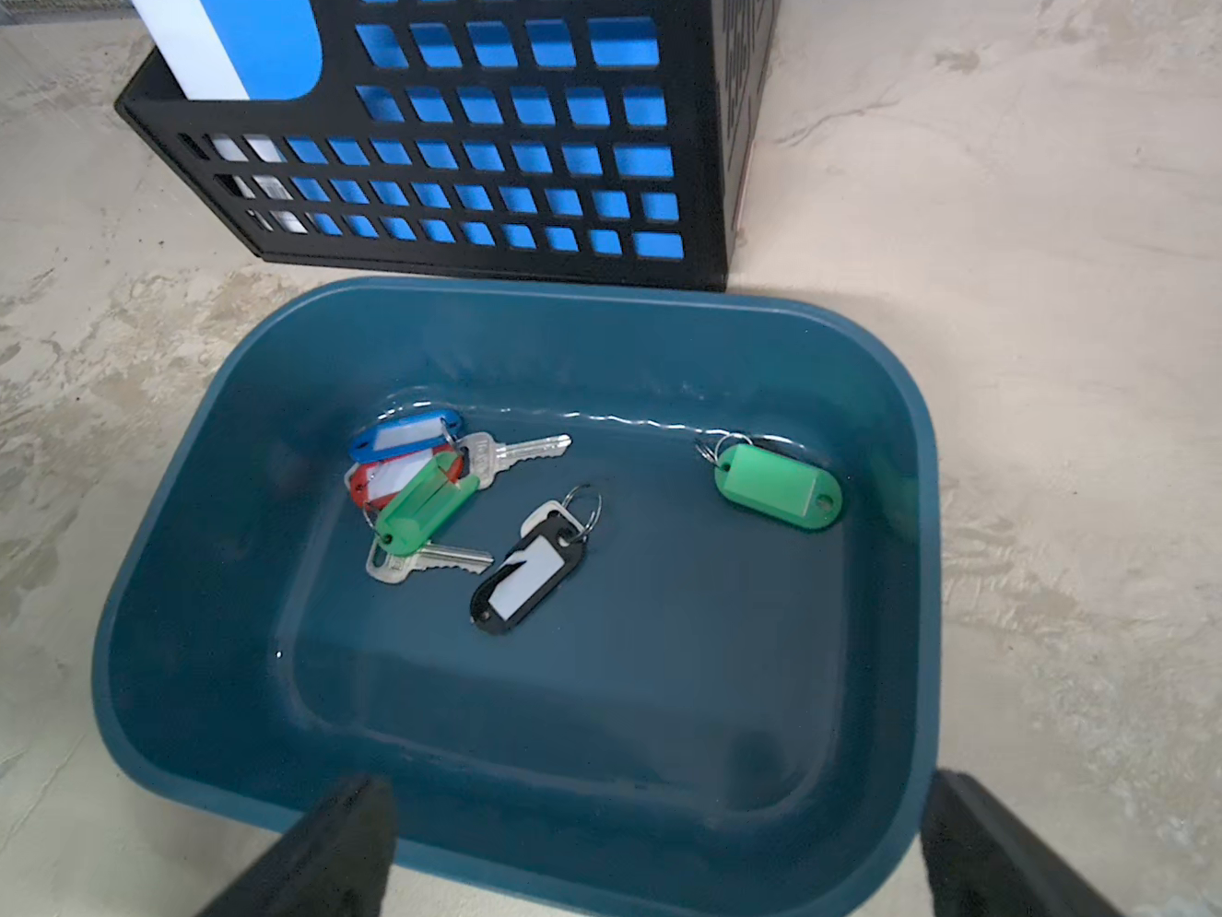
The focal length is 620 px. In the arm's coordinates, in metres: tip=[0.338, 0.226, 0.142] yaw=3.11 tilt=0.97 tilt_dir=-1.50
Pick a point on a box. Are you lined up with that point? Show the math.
Box: pixel (163, 583)
Where the gripper would land, going straight down: (710, 821)
Error right in the image ≈ -0.177 m
Error up in the image ≈ 0.062 m
Image right, in the arm's axes = (cos(yaw), sin(yaw)) = (cos(3.11), sin(3.11)) = (-1.000, 0.032)
Image up, in the arm's axes = (-sin(yaw), cos(yaw)) = (-0.032, -1.000)
Move = error right × image right + error up × image up = -0.177 × (-1.000, 0.032) + 0.062 × (-0.032, -1.000) = (0.175, -0.068) m
Target = tip + move = (0.338, 0.226) + (0.175, -0.068) = (0.513, 0.158) m
Length of the move = √(0.175² + (-0.068)²) = 0.188 m
Lined up (within 0.02 m)? 0.188 ≥ 0.02, so no
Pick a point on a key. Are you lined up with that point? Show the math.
Key: pixel (527, 572)
Where the gripper would land, going straight down: (710, 821)
Error right in the image ≈ -0.068 m
Error up in the image ≈ 0.079 m
Image right, in the arm's axes = (cos(yaw), sin(yaw)) = (cos(3.11), sin(3.11)) = (-1.000, 0.032)
Image up, in the arm's axes = (-sin(yaw), cos(yaw)) = (-0.032, -1.000)
Move = error right × image right + error up × image up = -0.068 × (-1.000, 0.032) + 0.079 × (-0.032, -1.000) = (0.065, -0.081) m
Target = tip + move = (0.338, 0.226) + (0.065, -0.081) = (0.403, 0.145) m
Length of the move = √(0.065² + (-0.081)²) = 0.104 m
Lined up (within 0.02 m)? 0.104 ≥ 0.02, so no
